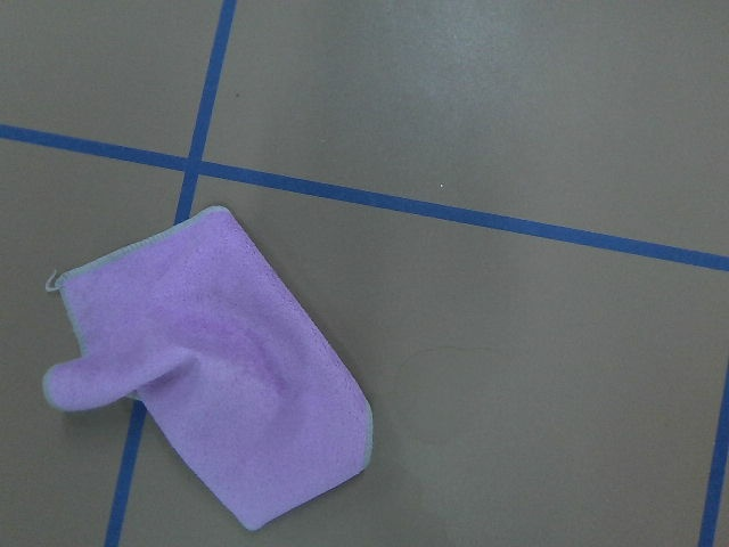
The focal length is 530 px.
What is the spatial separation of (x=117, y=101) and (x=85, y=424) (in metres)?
0.233

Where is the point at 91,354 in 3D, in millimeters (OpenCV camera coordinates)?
(-187, 57, 359)

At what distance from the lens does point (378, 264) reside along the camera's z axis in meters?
0.373

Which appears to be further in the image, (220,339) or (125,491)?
(125,491)

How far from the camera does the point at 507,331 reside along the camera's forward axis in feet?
1.208

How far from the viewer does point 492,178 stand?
1.226 ft

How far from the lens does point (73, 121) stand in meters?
0.385

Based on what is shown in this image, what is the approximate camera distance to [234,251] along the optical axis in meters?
0.358

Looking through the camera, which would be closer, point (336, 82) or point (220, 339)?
point (220, 339)

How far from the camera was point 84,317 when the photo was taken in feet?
1.223

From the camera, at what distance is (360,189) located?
37.6 cm

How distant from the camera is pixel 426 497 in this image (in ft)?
1.195

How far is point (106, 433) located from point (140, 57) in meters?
0.272

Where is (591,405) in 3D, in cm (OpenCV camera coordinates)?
(15.6, 9.2, 36.4)

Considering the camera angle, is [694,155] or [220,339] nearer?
[220,339]

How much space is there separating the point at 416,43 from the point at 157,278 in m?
0.248

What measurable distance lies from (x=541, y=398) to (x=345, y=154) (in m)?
0.220

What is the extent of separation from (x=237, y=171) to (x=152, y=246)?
0.265 feet

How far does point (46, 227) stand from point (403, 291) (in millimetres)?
263

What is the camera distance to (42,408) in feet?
1.225

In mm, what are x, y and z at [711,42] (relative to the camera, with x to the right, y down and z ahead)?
(247, -164, 374)
